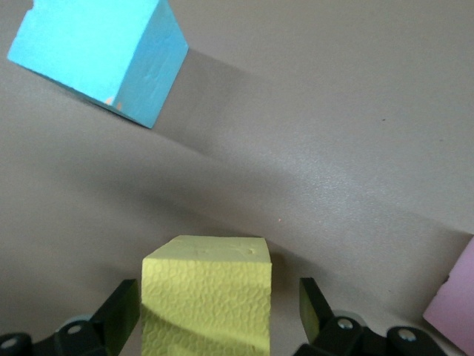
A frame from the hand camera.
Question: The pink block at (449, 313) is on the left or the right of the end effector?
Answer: Right.

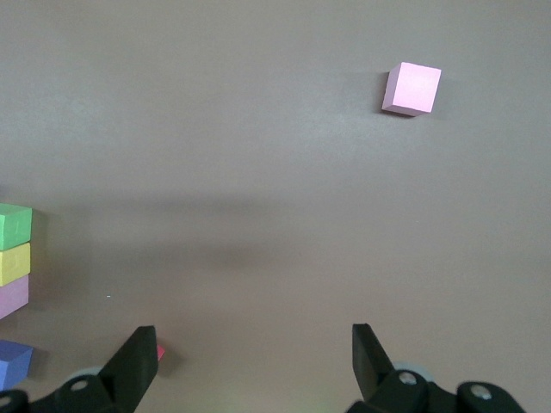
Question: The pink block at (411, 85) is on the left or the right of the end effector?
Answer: Right.

